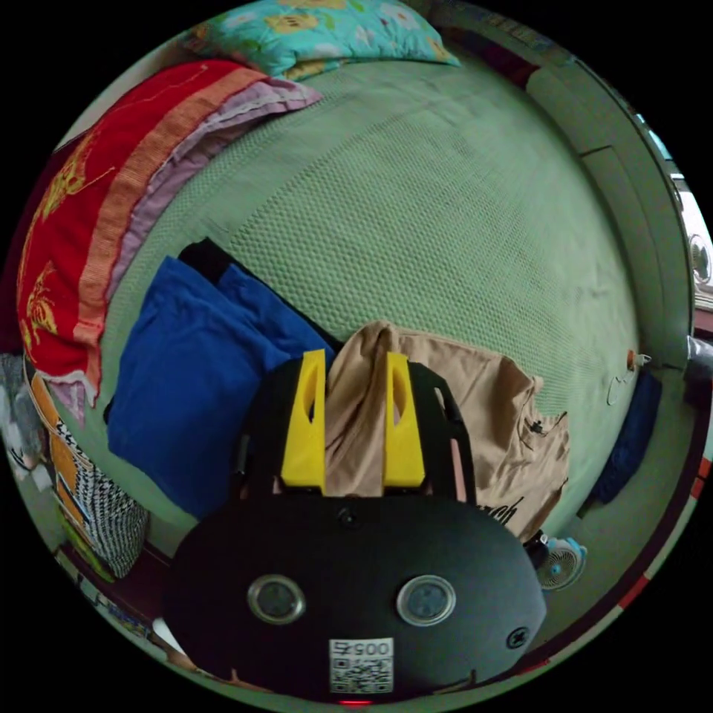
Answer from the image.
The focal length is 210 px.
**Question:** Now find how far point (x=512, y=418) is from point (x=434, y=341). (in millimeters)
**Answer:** Around 163 millimetres, point to point.

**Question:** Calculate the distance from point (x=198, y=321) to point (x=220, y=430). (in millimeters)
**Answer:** Approximately 111 millimetres.

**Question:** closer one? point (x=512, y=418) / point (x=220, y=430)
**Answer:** Point (x=220, y=430) is nearer.

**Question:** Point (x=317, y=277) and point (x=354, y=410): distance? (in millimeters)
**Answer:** They're about 140 millimetres apart.

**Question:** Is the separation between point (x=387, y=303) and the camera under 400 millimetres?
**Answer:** Yes

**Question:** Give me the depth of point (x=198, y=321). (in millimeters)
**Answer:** 161 millimetres, roughly.

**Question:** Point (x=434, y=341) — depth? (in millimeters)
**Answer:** The camera is 212 millimetres from point (x=434, y=341).

